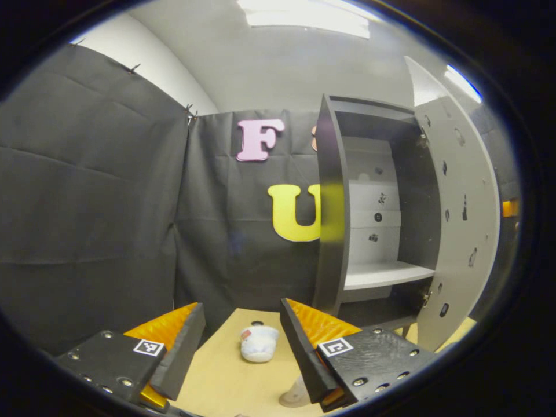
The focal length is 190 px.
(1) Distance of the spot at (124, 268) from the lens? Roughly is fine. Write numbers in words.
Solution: fifty-eight centimetres
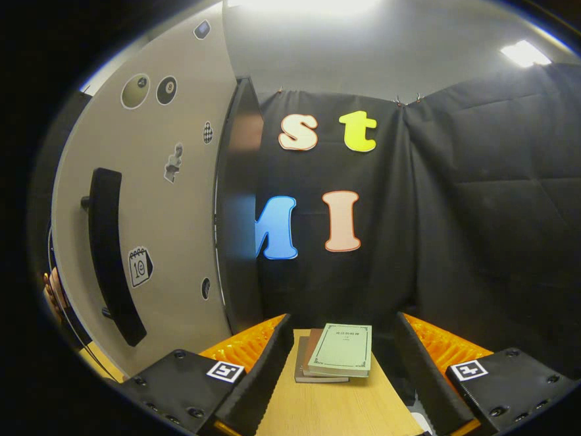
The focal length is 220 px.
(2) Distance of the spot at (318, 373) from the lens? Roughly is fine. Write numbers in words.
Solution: forty-one centimetres
